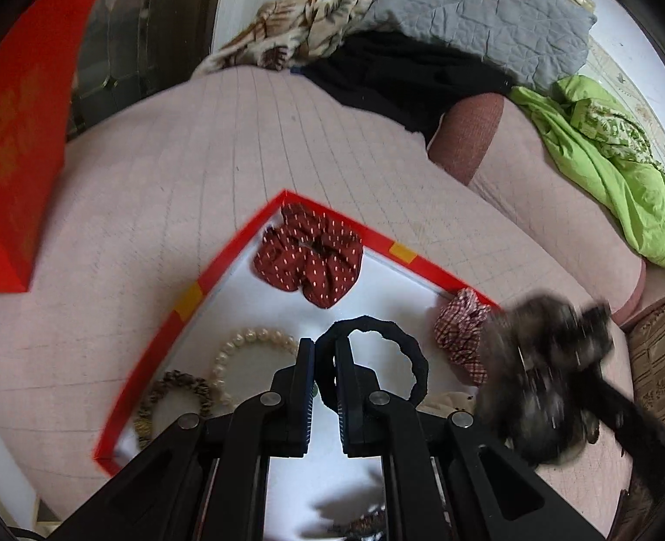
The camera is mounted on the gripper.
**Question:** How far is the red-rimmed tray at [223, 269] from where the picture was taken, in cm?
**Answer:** 19

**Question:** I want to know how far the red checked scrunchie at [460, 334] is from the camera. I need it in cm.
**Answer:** 21

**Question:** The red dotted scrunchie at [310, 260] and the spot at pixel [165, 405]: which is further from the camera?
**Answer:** red dotted scrunchie at [310, 260]

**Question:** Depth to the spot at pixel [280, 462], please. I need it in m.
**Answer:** 0.13

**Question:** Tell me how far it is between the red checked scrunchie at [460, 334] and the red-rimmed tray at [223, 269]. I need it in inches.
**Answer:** 8

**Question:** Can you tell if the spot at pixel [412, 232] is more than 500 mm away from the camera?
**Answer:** no

